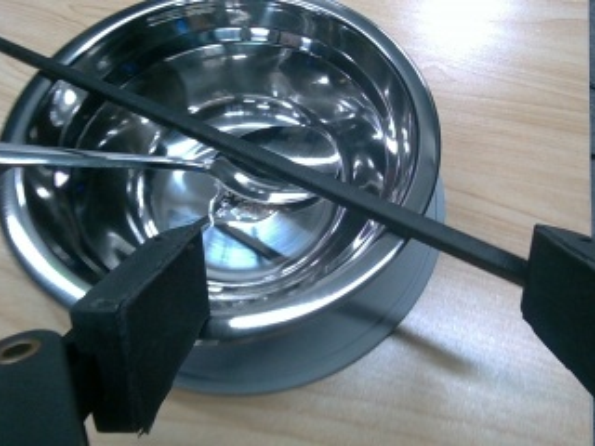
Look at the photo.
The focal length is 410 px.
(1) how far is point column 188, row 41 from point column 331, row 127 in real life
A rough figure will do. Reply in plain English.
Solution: Somewhere around 7 cm.
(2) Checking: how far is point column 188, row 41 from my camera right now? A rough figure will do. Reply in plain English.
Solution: Maybe 16 cm.
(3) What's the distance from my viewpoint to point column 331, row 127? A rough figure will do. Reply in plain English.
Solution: It's about 17 cm away.
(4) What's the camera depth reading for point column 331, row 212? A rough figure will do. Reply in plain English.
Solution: Somewhere near 16 cm.
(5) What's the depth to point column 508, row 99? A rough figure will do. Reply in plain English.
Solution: I'd say 19 cm.
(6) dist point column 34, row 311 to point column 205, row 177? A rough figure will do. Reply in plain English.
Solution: Roughly 8 cm in a straight line.
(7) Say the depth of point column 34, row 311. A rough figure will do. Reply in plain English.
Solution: 16 cm.
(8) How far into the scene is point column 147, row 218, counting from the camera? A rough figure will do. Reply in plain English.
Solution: I'd estimate 16 cm.
